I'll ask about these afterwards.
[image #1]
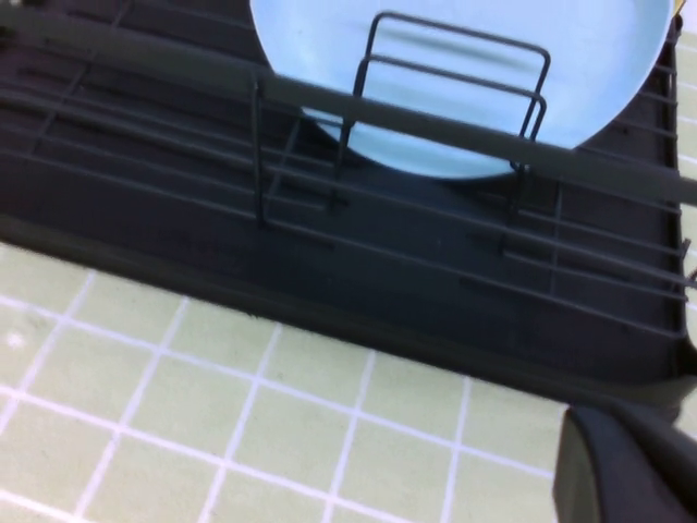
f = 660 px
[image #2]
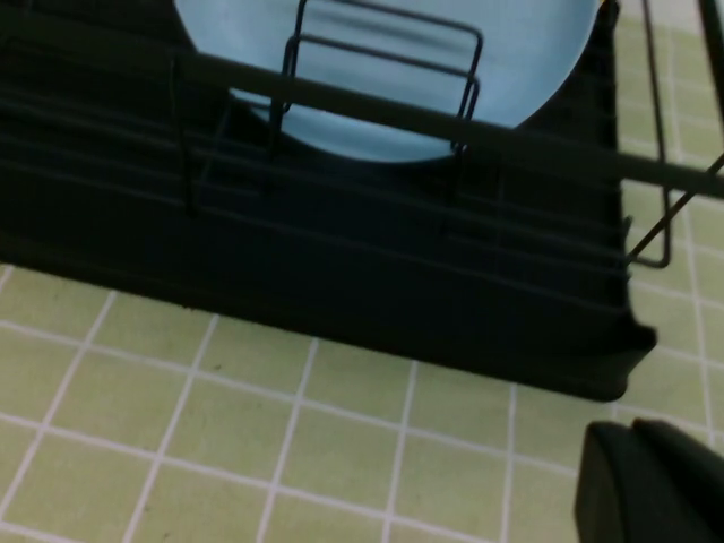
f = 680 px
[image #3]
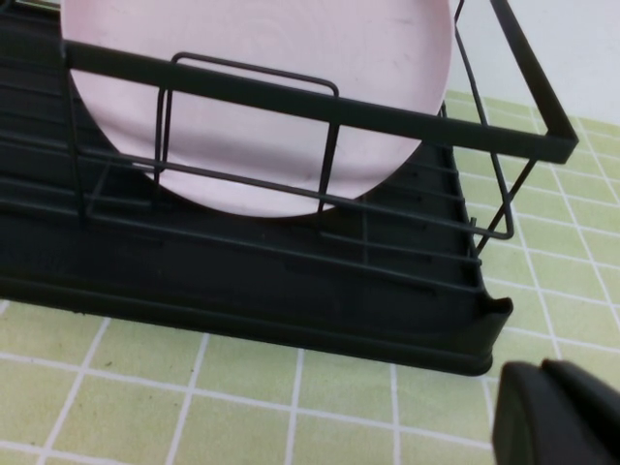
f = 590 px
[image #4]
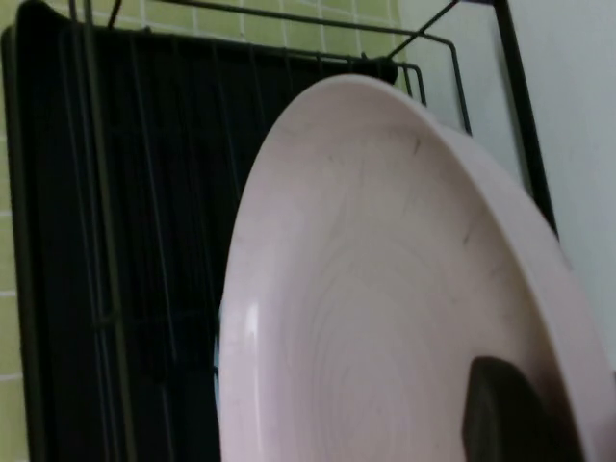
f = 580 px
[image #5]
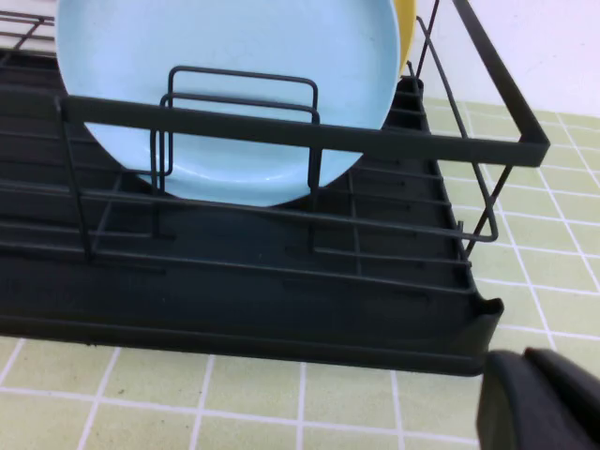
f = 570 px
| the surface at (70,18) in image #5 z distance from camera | 30 centimeters |
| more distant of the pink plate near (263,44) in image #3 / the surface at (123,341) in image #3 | the pink plate near (263,44) in image #3 |
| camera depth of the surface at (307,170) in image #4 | 22 centimeters |
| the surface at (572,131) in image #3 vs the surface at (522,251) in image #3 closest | the surface at (572,131) in image #3 |
